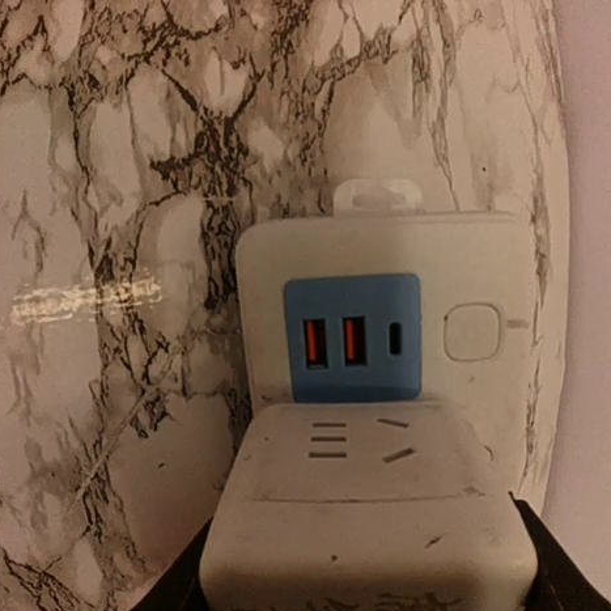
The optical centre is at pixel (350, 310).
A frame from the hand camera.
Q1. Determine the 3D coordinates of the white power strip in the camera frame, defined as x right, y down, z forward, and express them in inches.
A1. [1.2, -0.5, 4.1]

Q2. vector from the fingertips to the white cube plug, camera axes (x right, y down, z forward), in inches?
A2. [0.0, -0.7, -0.9]

